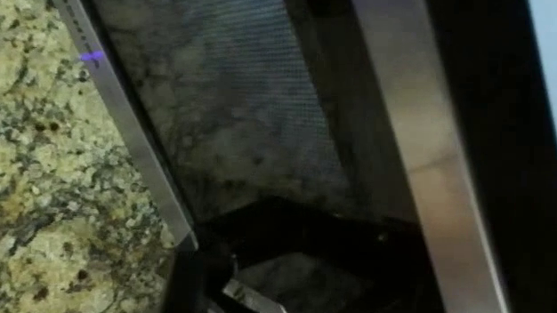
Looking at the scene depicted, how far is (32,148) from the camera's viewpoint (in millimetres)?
378

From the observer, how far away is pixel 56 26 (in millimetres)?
381

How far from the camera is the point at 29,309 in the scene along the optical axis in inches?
15.12

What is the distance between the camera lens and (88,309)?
1.323 feet

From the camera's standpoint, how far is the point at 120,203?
0.409 m

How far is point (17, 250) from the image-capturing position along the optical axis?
378 mm

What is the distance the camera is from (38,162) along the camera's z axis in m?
0.380

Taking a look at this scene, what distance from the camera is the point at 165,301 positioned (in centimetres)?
12.6

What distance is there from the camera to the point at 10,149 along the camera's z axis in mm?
371
